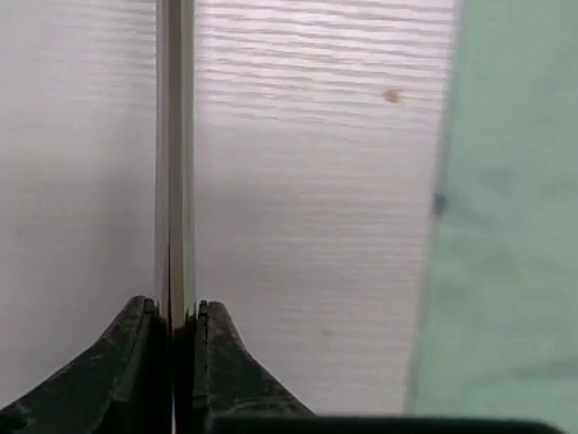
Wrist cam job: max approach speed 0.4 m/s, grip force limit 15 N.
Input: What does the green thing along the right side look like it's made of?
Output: Fabric or thin sheet material
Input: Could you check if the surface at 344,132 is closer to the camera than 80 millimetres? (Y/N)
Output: N
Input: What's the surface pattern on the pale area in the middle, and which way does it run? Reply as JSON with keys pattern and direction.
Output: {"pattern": "fine lines", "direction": "horizontal"}
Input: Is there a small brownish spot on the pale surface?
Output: Yes, there's a small brownish spot on it.
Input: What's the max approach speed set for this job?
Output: 0.4 m/s
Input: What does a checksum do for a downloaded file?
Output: It lets you check that the file wasn't corrupted or changed along the way.
